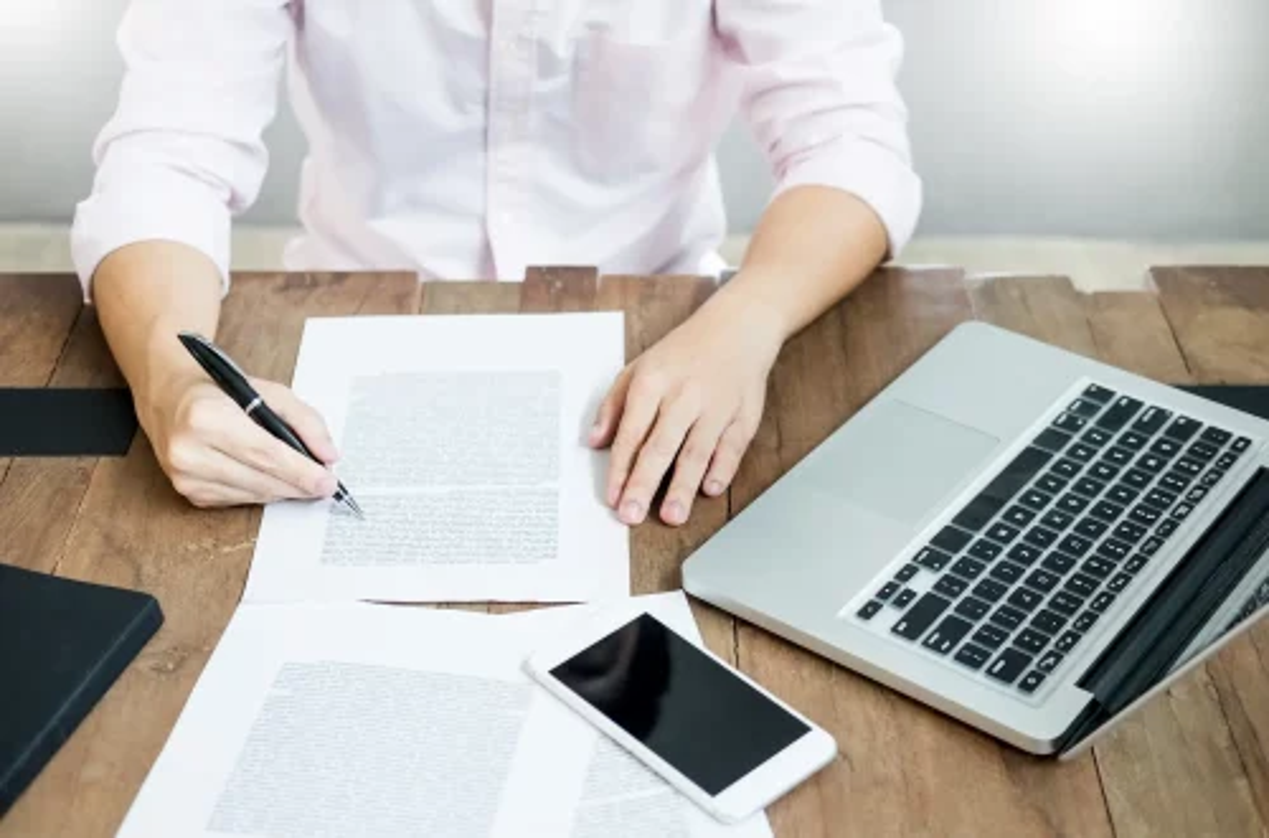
Longest visible extent of the smartphone at [683, 712]?
1: 0.14 meters
2: 0.06 meters
3: 0.09 meters
=> 1
is the smartphone at [683, 712] thinner than 0.03 meters across
1: Yes
2: No
=> 2
Give me the longest visible dimension of the black pen at [252, 402].
1: 0.08 meters
2: 0.14 meters
=> 2
I'm about to grab the black pen at [252, 402]. How wide is it in metres?
=> 0.01 meters
will need to grip the white paper document at [453, 465], how wide is it
1: 0.22 meters
2: 0.11 meters
=> 1
